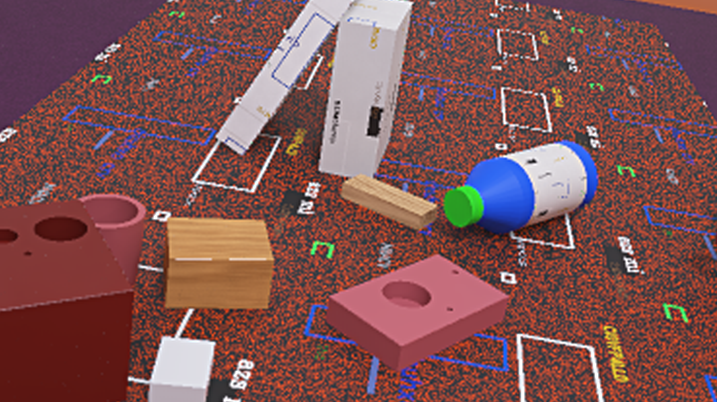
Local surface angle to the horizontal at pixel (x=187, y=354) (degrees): 0
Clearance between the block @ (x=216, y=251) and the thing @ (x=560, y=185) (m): 0.157
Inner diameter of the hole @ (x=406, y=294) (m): 0.033
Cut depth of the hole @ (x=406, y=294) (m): 0.014
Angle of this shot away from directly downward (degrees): 64
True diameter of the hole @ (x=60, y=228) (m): 0.029
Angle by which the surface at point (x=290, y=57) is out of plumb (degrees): 0
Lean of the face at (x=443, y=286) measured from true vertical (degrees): 90
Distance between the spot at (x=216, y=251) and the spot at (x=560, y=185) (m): 0.303
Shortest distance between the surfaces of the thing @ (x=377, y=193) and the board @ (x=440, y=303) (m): 0.071
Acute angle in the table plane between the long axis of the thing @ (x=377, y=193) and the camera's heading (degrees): 59
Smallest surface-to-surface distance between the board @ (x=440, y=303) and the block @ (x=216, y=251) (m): 0.038
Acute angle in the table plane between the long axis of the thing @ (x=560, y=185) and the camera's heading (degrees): 45
